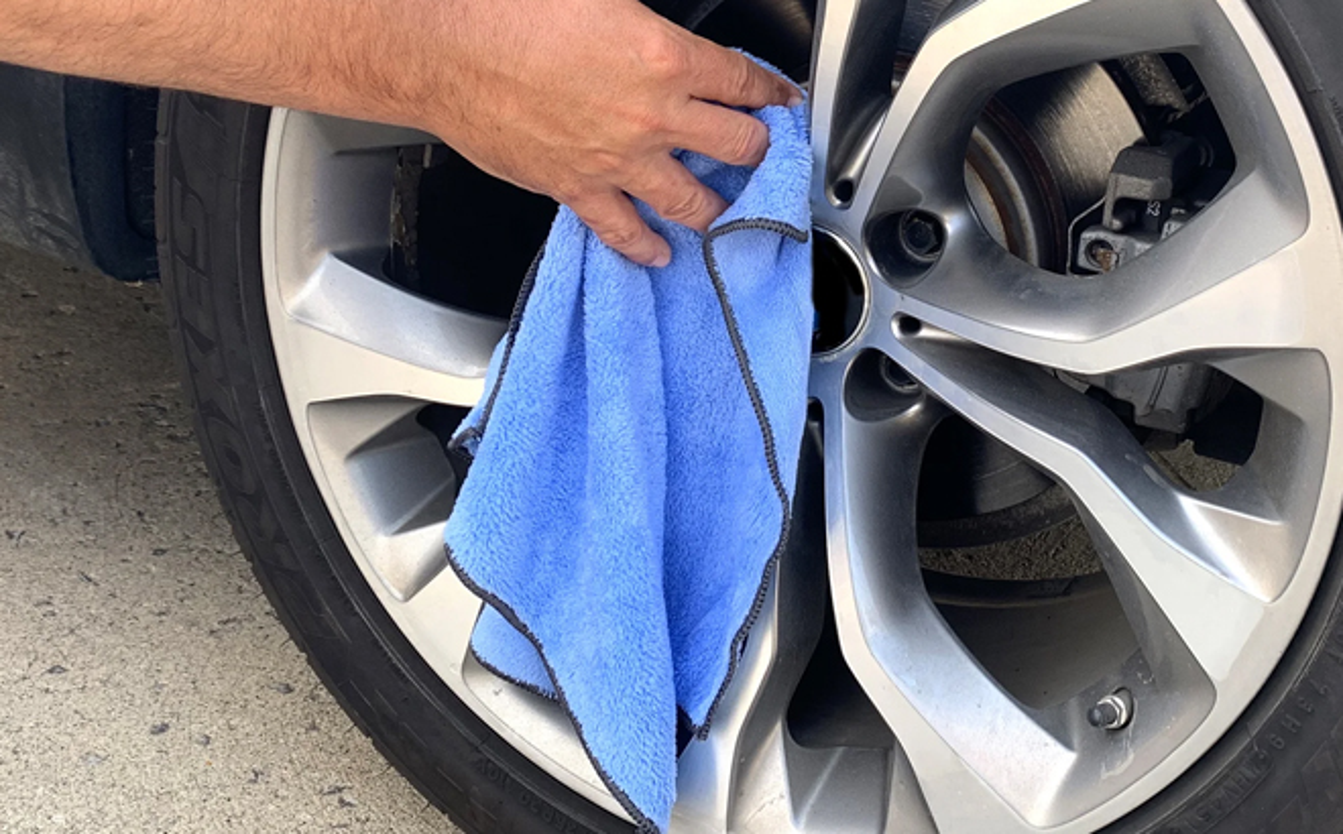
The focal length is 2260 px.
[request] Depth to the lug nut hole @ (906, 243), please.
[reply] 108.1 cm
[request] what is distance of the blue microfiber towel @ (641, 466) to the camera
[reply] 105.3 cm
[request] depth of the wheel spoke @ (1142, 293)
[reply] 99.4 cm
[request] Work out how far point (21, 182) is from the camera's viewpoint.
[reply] 122.0 cm
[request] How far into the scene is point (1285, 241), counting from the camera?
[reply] 93.7 cm
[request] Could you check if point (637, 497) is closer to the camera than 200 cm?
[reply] Yes
